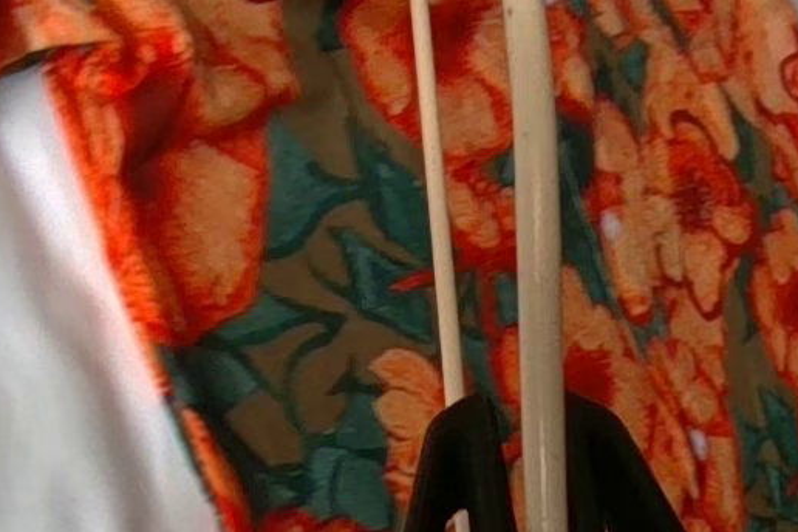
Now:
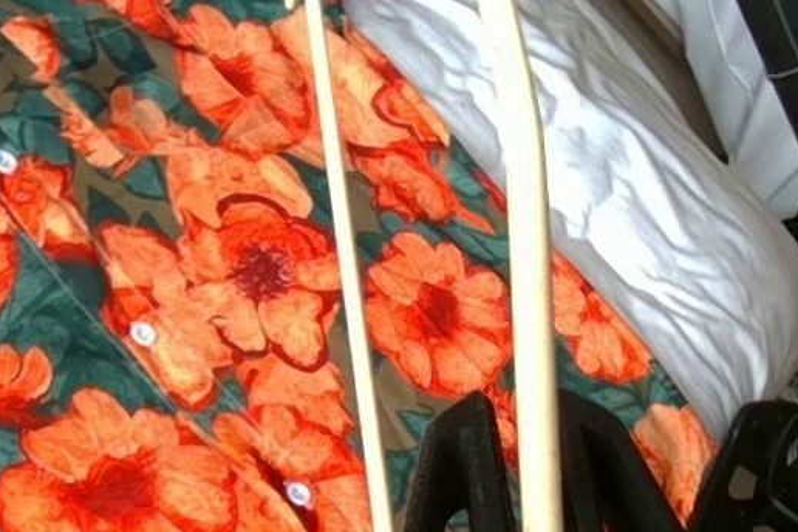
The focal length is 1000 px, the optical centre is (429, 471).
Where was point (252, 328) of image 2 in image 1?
[677, 256]
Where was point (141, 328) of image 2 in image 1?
[609, 219]
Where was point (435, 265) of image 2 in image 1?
out of view
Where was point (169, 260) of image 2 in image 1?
[635, 157]
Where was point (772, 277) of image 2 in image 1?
out of view
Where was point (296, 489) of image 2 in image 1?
[695, 436]
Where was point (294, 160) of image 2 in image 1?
[727, 96]
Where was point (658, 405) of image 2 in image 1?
out of view
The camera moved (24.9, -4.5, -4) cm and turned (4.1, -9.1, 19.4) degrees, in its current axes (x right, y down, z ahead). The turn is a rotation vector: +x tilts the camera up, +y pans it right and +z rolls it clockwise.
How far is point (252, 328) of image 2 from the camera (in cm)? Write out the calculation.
In image 1: (677, 256)
Lens distortion: small
Corrected for the turn = (677, 256) rotated by (-4.1, 9.1, -19.4) degrees = (767, 221)
Disparity in x = 767 − 252 = 515 px
Pixels from centre = 767 − 429 = 338 px
Depth = (focal length × move right − pixels from centre × move ahead) / disparity = (1000 × 24.9 − 338 × (-4)) / 515 = (24900 − (-1352)) / 515 = 26252 / 515 = 51.0 cm
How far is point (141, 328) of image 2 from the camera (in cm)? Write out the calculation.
In image 1: (609, 219)
Lens distortion: small
Corrected for the turn = (609, 219) rotated by (-4.1, 9.1, -19.4) degrees = (686, 212)
Disparity in x = 686 − 141 = 545 px
Pixels from centre = 686 − 429 = 257 px
Depth = (focal length × move right − pixels from centre × move ahead) / disparity = (1000 × 24.9 − 257 × (-4)) / 545 = (24900 − (-1028)) / 545 = 25928 / 545 = 47.6 cm
